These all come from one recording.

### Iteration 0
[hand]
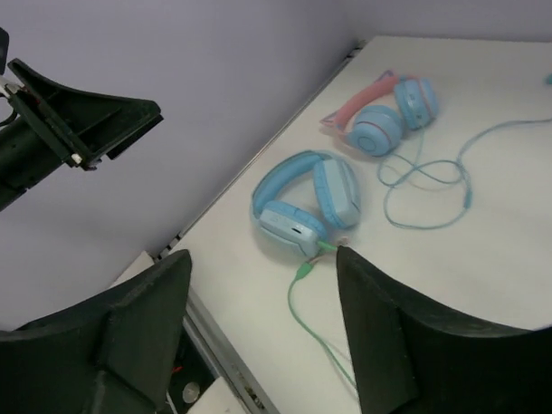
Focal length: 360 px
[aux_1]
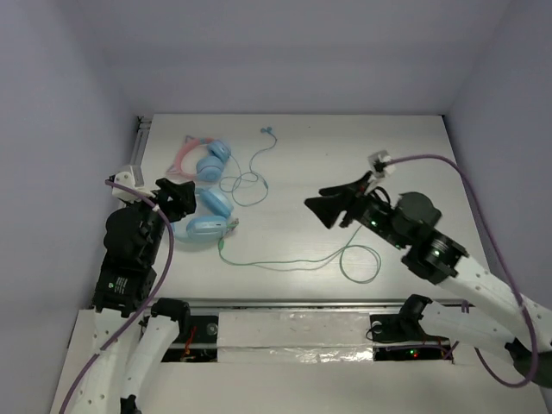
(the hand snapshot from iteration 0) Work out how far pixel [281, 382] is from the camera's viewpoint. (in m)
Around 0.467 meters.

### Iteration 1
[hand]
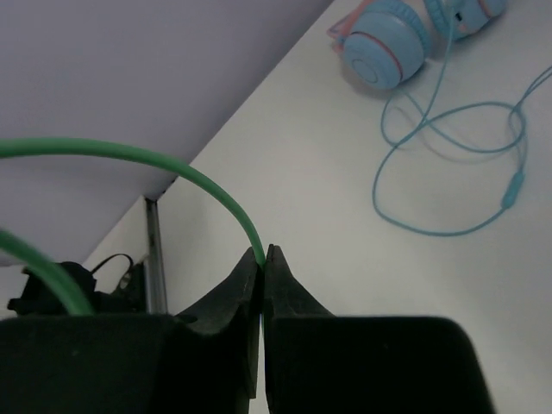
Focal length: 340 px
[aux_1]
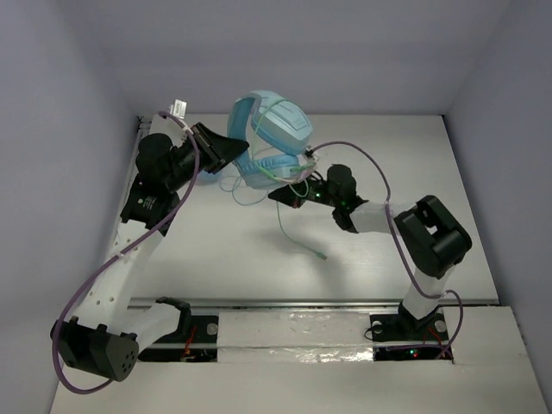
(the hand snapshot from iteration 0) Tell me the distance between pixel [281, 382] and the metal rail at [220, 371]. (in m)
About 0.107 meters.
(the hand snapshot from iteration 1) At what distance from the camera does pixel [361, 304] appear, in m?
It's about 0.276 meters away.
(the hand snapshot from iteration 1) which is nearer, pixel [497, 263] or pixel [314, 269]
It looks like pixel [497, 263] is nearer.
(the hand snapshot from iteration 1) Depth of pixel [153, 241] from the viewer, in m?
It's about 0.584 meters away.
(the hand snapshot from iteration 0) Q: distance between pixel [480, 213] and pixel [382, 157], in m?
Looks like 0.193 meters.
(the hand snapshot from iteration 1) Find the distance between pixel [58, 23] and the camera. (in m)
I'd estimate 0.498 meters.
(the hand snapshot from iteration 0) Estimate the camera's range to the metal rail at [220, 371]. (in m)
Close to 0.524 meters.
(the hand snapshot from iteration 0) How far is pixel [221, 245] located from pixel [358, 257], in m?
0.574 meters
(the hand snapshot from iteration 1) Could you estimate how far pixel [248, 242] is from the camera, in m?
Its depth is about 0.409 meters.
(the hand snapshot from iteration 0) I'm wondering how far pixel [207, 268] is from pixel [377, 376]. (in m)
About 0.601 meters, straight-line.
